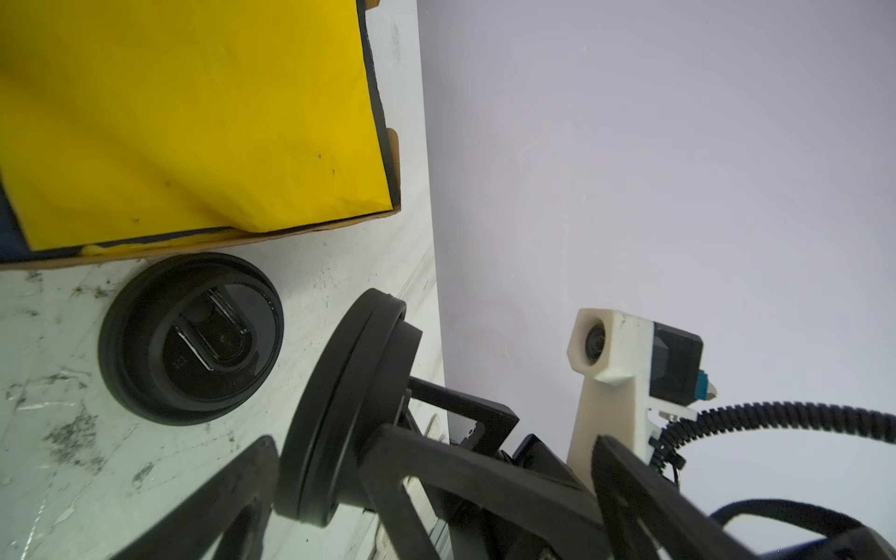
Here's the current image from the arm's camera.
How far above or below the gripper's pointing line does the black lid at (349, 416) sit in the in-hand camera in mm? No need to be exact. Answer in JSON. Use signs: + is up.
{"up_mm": 3}

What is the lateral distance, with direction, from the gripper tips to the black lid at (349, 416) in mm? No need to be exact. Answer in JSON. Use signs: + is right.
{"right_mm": -28}

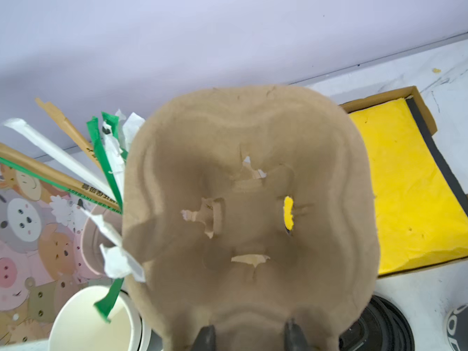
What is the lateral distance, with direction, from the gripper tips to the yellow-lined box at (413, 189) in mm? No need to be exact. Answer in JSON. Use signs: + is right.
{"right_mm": 206}

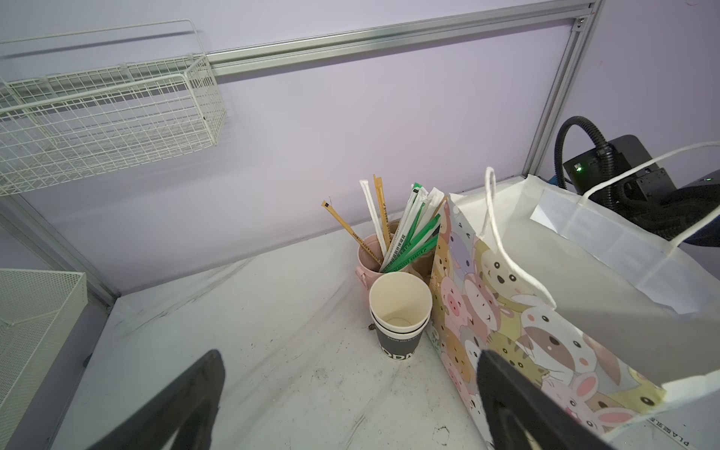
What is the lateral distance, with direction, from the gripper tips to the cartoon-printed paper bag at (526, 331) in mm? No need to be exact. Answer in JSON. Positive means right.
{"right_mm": 148}

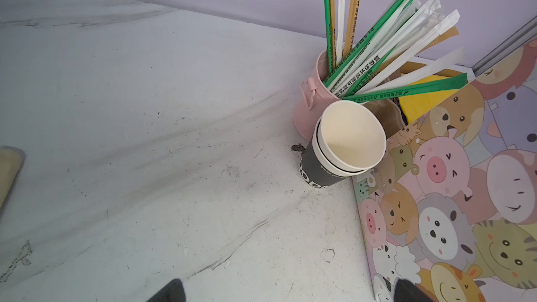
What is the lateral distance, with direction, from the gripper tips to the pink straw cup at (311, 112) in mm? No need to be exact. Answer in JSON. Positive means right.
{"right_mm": 34}

